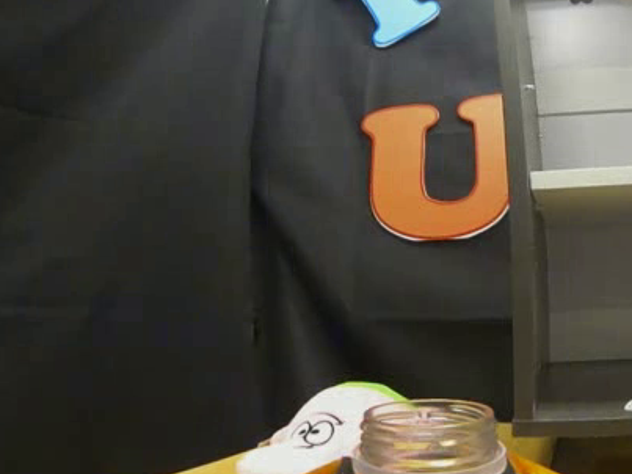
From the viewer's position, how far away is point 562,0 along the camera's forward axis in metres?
0.57

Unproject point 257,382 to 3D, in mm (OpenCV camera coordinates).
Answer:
(-126, 323, 962)

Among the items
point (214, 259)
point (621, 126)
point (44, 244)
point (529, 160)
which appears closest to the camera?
point (529, 160)

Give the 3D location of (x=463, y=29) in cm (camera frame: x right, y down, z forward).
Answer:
(25.9, -45.1, 84.8)

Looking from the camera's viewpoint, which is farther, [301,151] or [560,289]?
[301,151]

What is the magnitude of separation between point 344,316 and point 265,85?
0.56m

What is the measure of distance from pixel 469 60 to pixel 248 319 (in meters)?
0.69

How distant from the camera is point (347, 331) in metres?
0.89

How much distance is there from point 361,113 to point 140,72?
435 mm

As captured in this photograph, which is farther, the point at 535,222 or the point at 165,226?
the point at 165,226

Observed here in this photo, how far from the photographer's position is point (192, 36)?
0.92 meters

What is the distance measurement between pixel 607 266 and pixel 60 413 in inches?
34.52

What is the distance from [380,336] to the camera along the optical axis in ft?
2.80

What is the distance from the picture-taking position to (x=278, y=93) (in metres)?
1.01

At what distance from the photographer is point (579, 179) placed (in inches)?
12.11

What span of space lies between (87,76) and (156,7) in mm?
213

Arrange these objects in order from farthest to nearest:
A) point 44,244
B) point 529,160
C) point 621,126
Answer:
1. point 44,244
2. point 621,126
3. point 529,160

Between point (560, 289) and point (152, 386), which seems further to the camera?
point (152, 386)

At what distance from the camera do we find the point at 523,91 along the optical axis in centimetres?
35.0

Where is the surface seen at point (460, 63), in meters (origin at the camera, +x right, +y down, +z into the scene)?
(0.250, -0.362, 0.839)

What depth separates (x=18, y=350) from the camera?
71.1 cm

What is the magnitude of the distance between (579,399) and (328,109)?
30.60 inches

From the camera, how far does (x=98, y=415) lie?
30.67 inches
